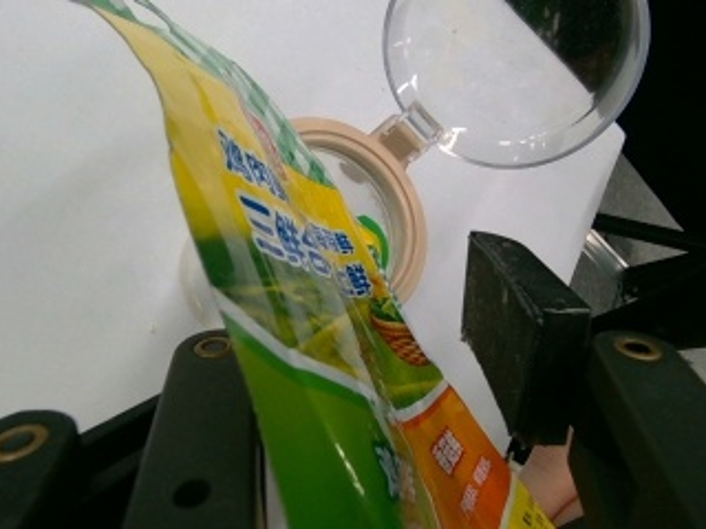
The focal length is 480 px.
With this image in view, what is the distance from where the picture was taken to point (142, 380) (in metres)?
0.212

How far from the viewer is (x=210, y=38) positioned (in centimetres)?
26.6

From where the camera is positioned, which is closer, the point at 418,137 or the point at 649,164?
the point at 418,137

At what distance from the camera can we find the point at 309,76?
0.958ft

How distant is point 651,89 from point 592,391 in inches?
49.00

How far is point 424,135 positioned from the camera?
0.592 feet

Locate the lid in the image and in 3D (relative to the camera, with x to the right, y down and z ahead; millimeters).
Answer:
[512, 76], at (54, -64, 162)

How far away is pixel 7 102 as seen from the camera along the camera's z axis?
0.696ft

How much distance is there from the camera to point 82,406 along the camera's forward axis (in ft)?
0.654

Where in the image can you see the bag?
(321, 331)

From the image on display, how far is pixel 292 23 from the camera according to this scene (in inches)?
11.59

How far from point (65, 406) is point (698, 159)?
1.354 m

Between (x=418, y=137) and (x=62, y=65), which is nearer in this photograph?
(x=418, y=137)

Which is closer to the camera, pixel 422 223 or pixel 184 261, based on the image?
pixel 422 223

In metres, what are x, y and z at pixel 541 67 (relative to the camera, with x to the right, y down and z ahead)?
(0.061, -0.064, 0.156)

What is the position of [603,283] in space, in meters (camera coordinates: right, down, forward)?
(0.721, 0.054, 1.385)

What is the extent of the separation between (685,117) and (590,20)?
1172 mm

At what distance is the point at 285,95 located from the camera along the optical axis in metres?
0.280

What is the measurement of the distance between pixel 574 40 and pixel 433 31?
44 mm
